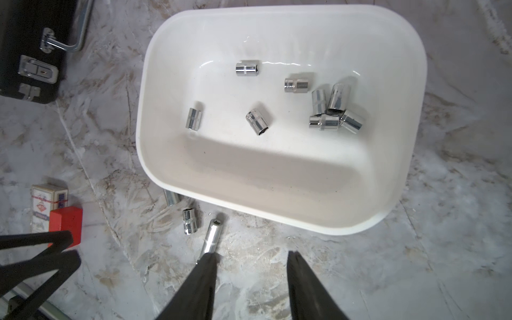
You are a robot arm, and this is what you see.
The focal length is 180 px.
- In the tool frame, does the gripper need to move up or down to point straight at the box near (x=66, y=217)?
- For pointing at the box near (x=66, y=217), the required vertical shift in the tool frame is down.
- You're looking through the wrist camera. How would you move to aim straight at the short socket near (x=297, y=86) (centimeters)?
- Slide 5.0 centimetres to the right and 6.6 centimetres up.
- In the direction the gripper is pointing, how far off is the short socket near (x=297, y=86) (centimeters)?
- Around 15.6 centimetres to go.
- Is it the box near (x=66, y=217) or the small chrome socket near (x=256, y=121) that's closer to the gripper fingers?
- Looks like the small chrome socket.
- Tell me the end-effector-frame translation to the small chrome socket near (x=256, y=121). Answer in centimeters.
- The TCP reaches the small chrome socket near (x=256, y=121) after a tool-frame translation of 0.3 centimetres to the right, 3.1 centimetres up and 14.2 centimetres forward.
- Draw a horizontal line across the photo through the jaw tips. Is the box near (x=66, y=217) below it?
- No.
